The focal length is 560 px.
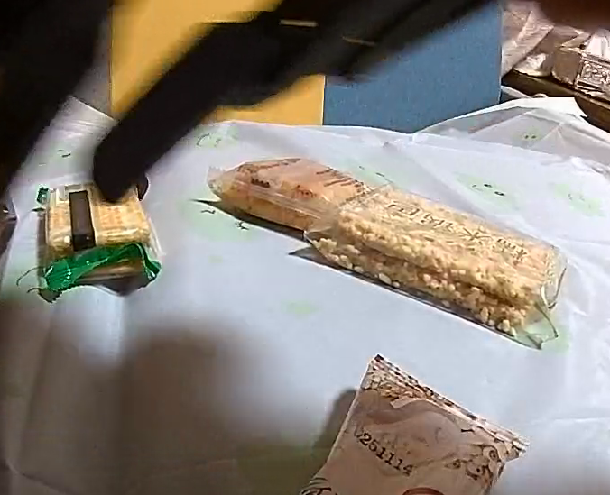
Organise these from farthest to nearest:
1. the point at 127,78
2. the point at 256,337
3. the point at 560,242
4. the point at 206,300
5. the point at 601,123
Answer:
the point at 601,123
the point at 127,78
the point at 560,242
the point at 206,300
the point at 256,337

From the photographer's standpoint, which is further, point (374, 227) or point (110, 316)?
point (374, 227)

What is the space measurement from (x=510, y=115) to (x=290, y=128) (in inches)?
26.45

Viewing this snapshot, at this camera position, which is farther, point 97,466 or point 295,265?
point 295,265

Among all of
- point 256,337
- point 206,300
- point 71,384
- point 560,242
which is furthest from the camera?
point 560,242

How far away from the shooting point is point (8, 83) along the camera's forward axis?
0.259 feet

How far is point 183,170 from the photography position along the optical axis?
36.2 cm

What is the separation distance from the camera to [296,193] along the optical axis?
0.900 ft

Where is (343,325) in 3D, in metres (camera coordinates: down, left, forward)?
(0.029, -0.014, 0.207)

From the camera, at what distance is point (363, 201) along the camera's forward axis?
0.882 feet

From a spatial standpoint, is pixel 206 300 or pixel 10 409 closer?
pixel 10 409

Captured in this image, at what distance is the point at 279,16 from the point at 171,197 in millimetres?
218

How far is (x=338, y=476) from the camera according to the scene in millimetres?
118

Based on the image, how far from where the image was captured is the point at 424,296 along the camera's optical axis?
23.6 cm

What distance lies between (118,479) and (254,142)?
1.074ft

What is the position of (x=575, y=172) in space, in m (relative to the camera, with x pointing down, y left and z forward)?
(-0.091, -0.266, 0.513)

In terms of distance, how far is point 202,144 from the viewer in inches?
16.59

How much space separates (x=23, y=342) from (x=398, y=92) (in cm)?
96.4

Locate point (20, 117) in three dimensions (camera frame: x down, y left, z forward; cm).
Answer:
(-2.6, 4.8, 8.5)

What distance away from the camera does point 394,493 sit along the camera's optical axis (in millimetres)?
114

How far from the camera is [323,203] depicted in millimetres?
270

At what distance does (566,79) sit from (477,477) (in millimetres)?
1351
